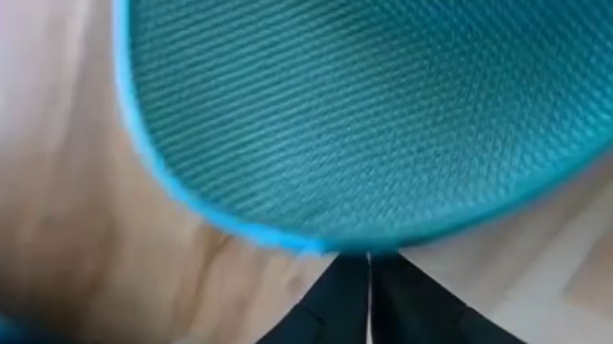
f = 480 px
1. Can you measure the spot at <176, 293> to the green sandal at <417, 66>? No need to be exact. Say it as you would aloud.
nine centimetres
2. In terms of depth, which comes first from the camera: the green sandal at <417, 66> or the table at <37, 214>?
the green sandal
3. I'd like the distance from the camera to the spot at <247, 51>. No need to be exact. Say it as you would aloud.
eleven centimetres
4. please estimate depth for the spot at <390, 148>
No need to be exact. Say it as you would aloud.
eleven centimetres
